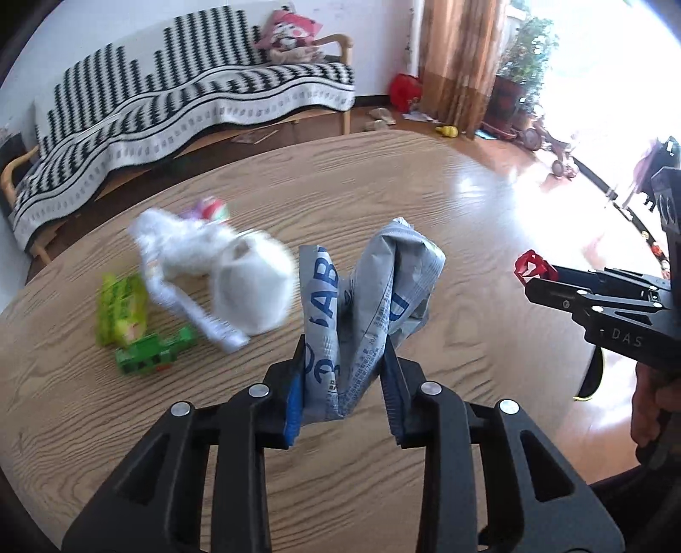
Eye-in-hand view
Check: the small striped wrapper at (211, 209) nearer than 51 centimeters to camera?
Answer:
Yes
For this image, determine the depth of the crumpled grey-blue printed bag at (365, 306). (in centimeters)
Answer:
I'd estimate 10.4 centimeters.
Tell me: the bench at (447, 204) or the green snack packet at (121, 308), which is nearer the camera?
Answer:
the green snack packet
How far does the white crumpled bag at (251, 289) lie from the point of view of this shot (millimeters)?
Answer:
184 millimeters or so.
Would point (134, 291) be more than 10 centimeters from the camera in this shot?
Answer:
Yes
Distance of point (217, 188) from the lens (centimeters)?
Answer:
Estimated at 32.8 centimeters.
